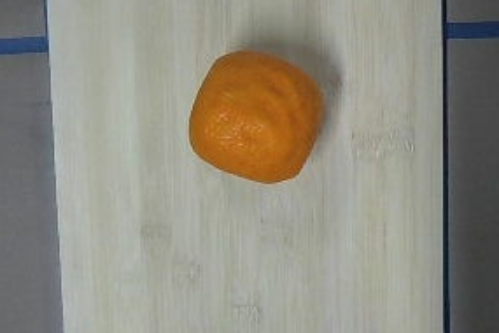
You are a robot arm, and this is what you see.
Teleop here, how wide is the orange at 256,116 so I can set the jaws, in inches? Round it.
3 inches
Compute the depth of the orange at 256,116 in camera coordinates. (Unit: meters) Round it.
0.43 meters
